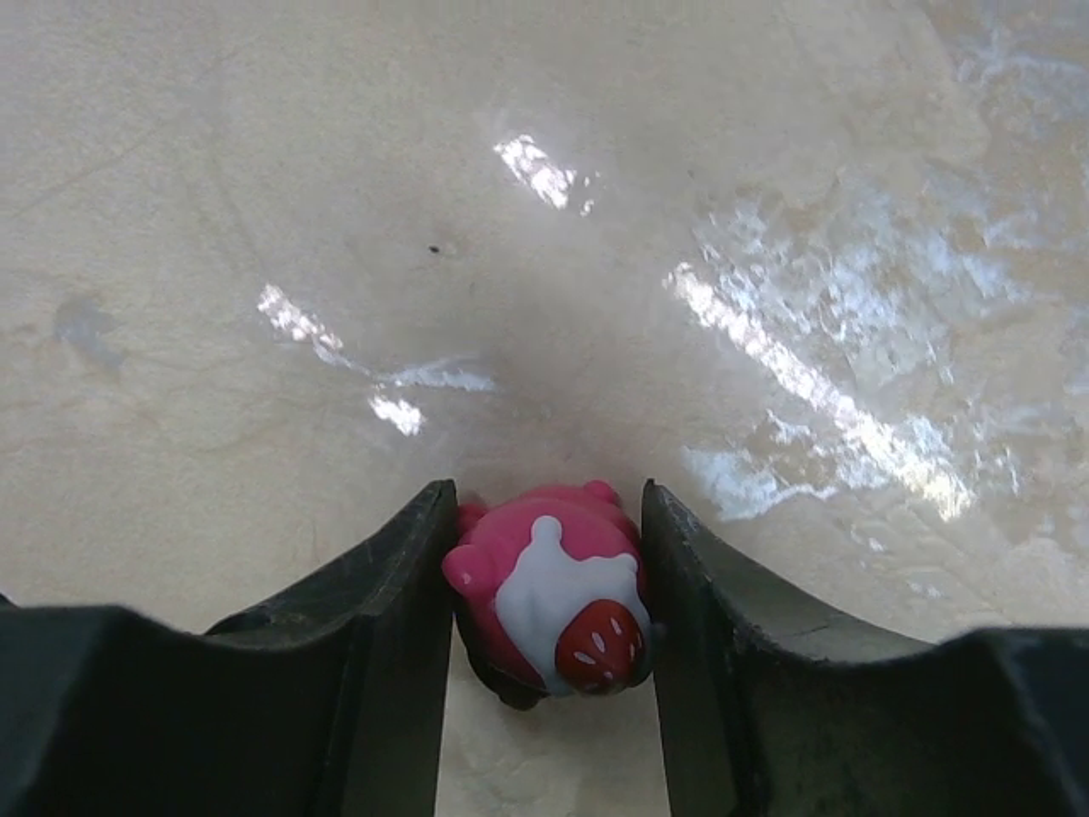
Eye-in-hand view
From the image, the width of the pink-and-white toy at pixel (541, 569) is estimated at 3.2 centimetres.
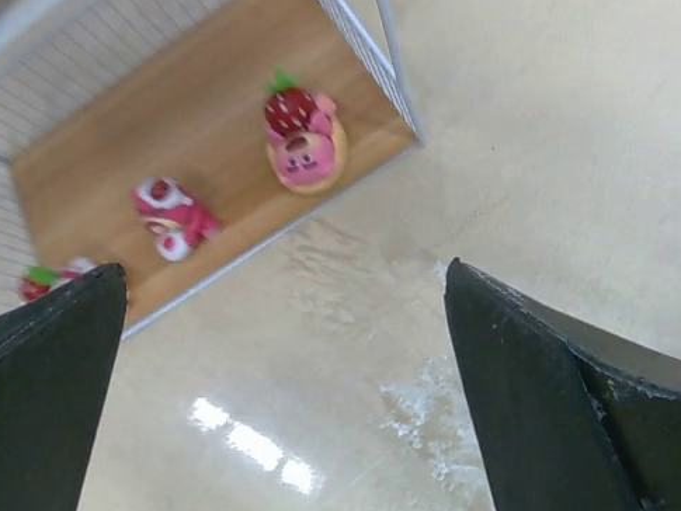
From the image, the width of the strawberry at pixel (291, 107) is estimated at 2.8 centimetres.
